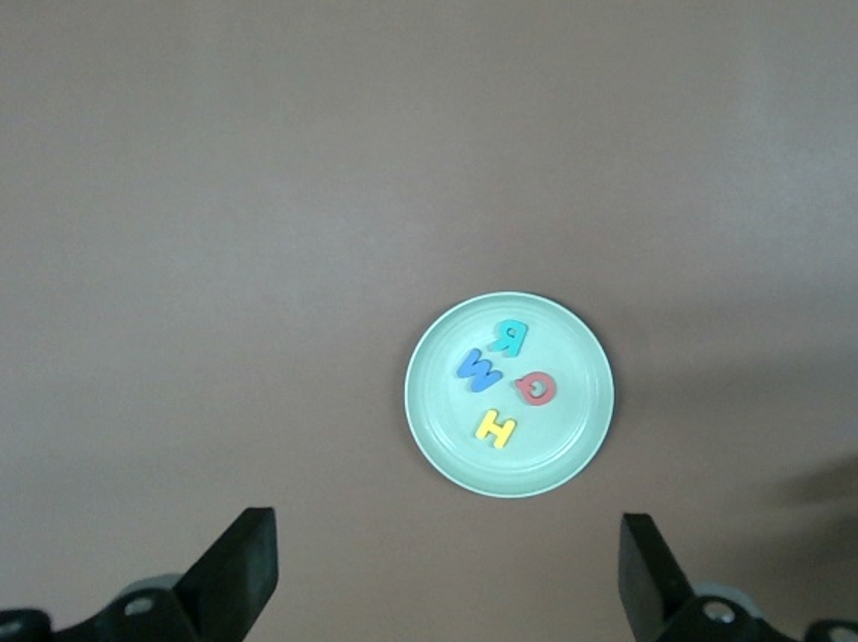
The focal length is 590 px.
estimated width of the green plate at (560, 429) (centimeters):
20.0
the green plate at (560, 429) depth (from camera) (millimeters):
577
